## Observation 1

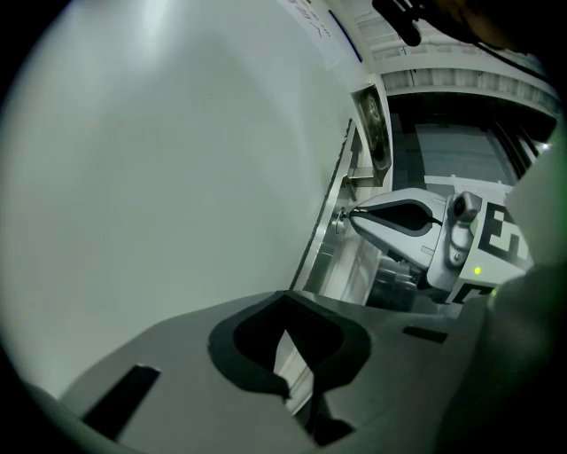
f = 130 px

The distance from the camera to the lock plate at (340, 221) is 6.8 inches.
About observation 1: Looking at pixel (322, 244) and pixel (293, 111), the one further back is pixel (322, 244).
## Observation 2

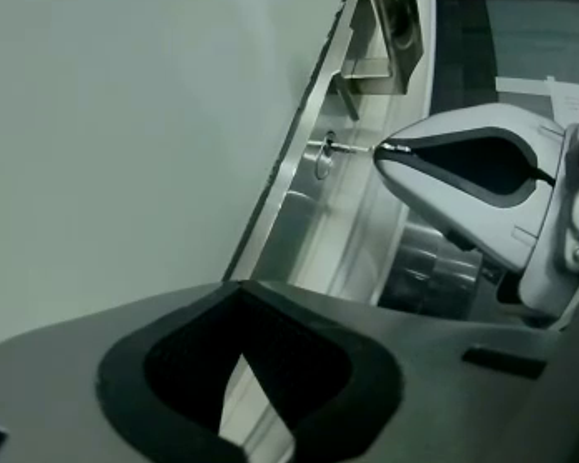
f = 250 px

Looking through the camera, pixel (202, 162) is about 4.3 inches away.
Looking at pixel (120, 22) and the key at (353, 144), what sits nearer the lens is pixel (120, 22).
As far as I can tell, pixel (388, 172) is 5.8 inches from the camera.
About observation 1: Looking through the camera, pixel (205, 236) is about 2.9 inches away.
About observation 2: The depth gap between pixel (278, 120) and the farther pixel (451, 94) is 14.6 inches.
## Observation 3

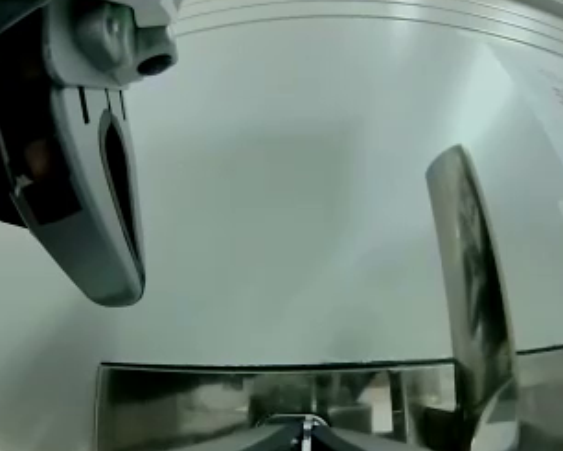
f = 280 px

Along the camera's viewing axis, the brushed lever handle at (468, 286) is 3.5 inches out.
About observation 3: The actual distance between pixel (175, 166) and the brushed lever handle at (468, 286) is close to 8.8 inches.
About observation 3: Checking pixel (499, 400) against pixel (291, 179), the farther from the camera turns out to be pixel (291, 179).
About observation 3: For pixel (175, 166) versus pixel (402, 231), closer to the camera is pixel (402, 231).
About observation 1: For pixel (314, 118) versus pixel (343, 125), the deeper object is pixel (343, 125).
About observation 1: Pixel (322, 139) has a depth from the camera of 5.7 inches.
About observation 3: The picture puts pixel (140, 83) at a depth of 12.6 inches.
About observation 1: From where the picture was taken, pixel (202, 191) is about 2.7 inches away.
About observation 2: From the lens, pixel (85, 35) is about 1.9 inches away.
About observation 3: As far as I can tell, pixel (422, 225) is 6.9 inches from the camera.
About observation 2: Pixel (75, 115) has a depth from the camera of 2.3 inches.
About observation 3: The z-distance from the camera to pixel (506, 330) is 2.8 inches.
